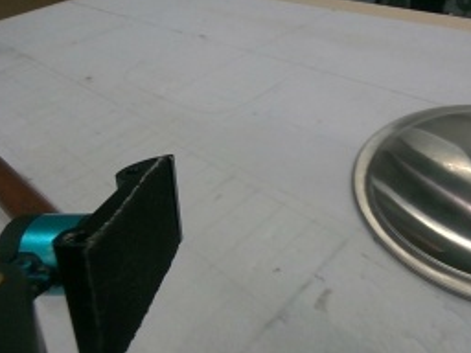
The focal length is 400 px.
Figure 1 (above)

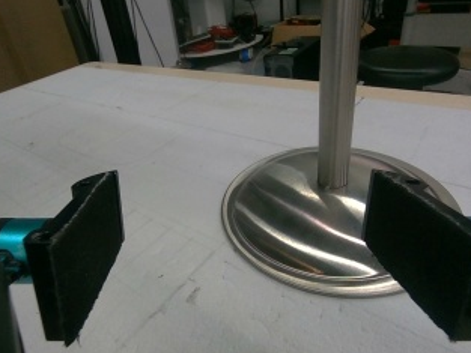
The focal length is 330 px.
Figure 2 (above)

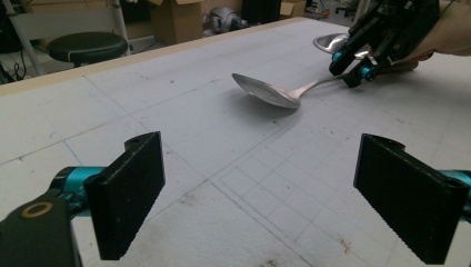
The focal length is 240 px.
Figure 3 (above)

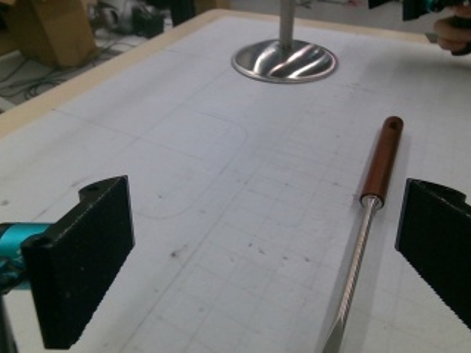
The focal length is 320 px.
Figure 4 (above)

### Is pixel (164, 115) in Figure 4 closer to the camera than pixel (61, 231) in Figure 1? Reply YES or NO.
NO

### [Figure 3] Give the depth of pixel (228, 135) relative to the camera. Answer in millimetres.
238 mm

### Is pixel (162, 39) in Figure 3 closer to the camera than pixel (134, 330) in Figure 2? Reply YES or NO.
NO

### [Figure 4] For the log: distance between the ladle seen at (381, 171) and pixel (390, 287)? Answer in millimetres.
90 mm

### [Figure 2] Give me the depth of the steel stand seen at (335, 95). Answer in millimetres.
182 mm

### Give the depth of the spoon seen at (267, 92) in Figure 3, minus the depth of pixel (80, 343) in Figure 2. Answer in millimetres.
102 mm

